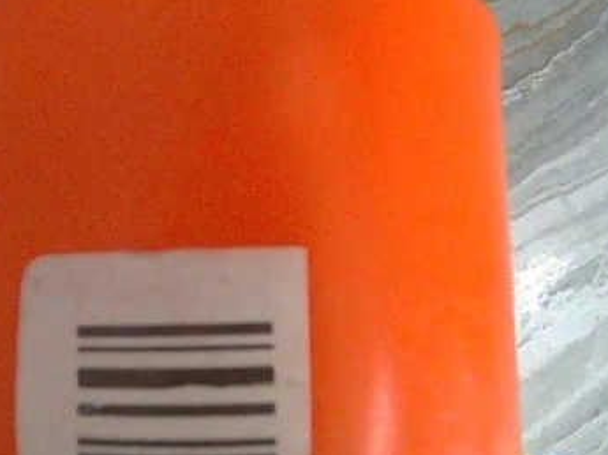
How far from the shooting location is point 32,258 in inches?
2.11

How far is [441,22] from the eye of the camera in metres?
0.062

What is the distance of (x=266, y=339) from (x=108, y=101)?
0.073 ft

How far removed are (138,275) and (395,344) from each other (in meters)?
0.021

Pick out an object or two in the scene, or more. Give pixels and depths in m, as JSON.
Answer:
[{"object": "uncapped orange pill bottle", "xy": [222, 141], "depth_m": 0.053}]

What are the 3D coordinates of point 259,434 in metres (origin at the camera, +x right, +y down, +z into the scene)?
(-0.003, 0.015, 0.052)

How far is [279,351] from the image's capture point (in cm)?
5.3

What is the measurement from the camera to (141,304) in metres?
0.052

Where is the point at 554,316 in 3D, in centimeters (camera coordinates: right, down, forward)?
(4.6, 1.7, 13.6)

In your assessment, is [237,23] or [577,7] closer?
[237,23]

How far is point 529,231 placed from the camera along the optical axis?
0.134 meters

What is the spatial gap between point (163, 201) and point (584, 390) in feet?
0.364

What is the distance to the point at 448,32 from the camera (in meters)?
0.063

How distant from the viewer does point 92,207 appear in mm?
53

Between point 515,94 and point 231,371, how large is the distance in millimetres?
99

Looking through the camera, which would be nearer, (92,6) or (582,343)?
(92,6)

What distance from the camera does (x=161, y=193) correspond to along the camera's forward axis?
5.3cm
